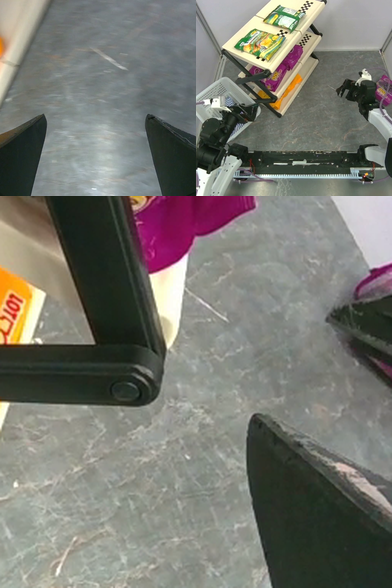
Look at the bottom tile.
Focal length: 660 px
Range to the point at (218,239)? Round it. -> 77 cm
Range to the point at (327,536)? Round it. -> 11 cm
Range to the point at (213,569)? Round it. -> 54 cm
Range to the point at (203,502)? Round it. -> 56 cm
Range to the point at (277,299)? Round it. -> 79 cm
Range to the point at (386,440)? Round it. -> 79 cm
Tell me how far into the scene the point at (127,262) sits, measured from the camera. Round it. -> 23 cm
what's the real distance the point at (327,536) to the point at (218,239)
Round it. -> 69 cm
